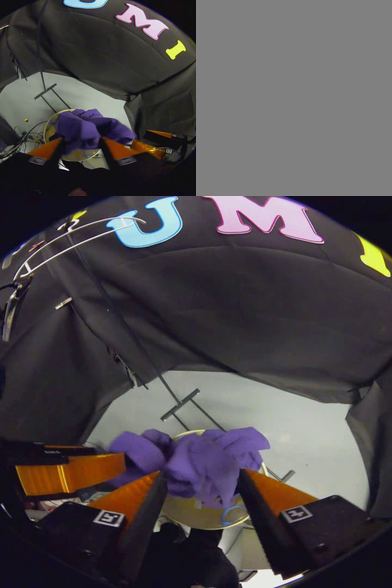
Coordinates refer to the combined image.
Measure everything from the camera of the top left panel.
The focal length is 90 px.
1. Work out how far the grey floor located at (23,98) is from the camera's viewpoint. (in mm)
805 mm
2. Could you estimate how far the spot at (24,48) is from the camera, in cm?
46.9 cm
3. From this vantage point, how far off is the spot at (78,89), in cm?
100.3 cm
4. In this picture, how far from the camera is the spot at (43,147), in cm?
7.6 cm
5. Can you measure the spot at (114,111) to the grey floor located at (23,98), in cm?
119.2 cm
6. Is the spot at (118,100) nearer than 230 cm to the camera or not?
yes
